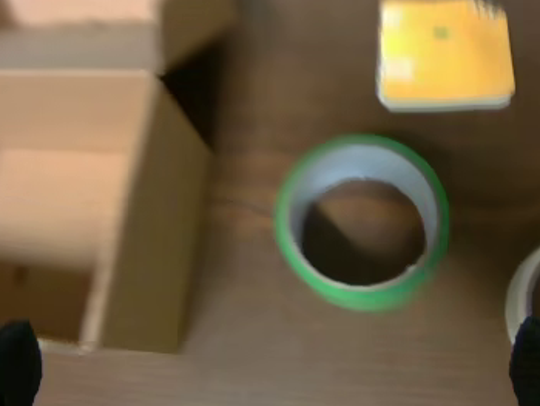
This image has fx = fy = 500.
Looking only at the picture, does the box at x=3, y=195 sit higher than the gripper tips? Yes
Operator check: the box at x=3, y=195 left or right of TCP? Left
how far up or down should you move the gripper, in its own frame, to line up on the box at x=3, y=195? Down: 9 centimetres
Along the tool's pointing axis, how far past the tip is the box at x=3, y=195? 25 centimetres
